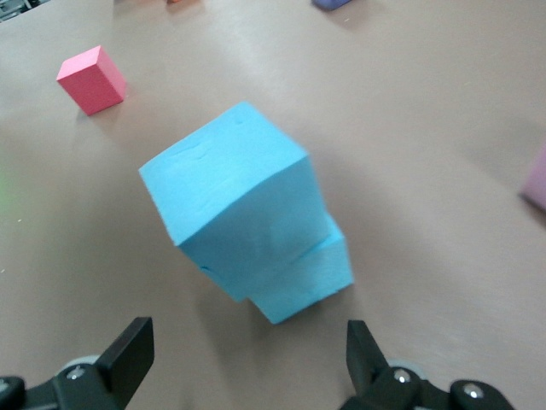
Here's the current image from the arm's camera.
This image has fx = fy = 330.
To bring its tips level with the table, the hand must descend 6 centimetres.
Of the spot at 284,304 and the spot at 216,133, the spot at 216,133 is higher.
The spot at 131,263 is 0 centimetres above the table.
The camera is 21 centimetres above the table.
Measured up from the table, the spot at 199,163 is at 12 centimetres.
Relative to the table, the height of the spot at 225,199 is 12 centimetres.
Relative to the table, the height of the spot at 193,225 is 12 centimetres.
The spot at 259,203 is 11 centimetres above the table.
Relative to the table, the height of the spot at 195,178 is 12 centimetres.
